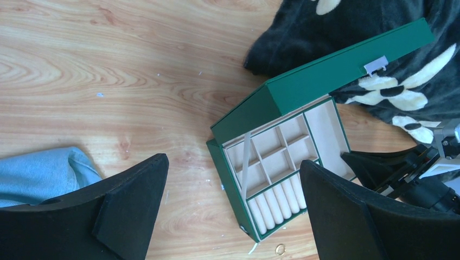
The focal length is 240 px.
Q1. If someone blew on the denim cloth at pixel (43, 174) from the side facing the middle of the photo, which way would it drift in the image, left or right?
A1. left

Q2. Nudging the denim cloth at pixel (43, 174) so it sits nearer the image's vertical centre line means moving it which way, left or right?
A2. right

